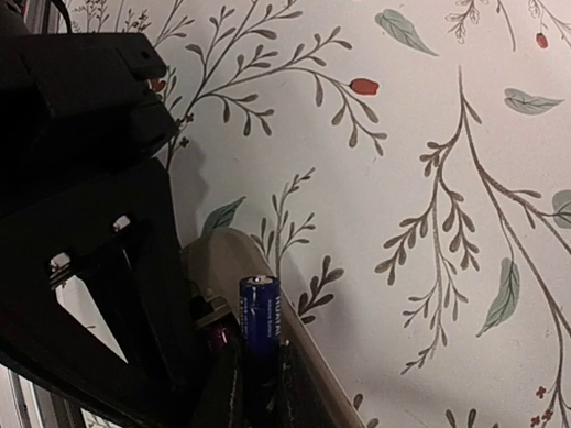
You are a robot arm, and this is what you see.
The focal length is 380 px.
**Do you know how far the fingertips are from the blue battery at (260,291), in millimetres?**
Estimated at 23 mm.

